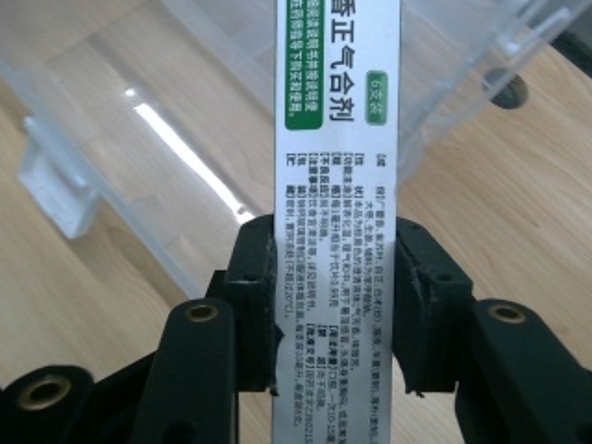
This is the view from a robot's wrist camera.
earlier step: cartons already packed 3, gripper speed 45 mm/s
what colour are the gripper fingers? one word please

black

Which is the more distant of the spot at pixel 263,419 and the spot at pixel 502,322?

the spot at pixel 263,419

Is the spot at pixel 572,50 nearer to the point the photo was taken from than the spot at pixel 169,23? True or false?

false

Give me the depth of the box seen at 337,139. (Unit: centimetres)

9.3cm

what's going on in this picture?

a gripper is holding a slim medicine carton with chinese text over a clear plastic container on a wooden surface.

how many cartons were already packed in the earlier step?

3 cartons

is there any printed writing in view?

yes, there is

